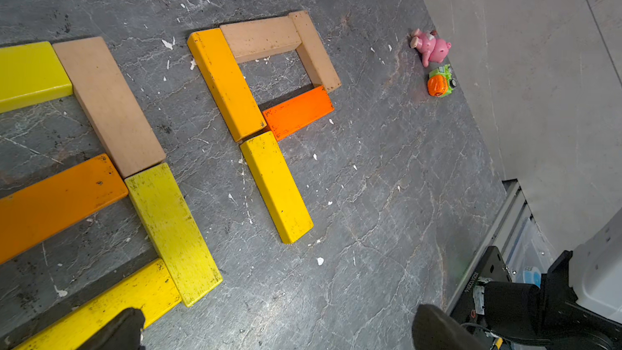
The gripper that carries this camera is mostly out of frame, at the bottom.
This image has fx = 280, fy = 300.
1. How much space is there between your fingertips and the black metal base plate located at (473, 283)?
0.411 meters
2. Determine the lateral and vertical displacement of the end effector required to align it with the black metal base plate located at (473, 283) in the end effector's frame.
0.270 meters to the right, 0.220 meters down
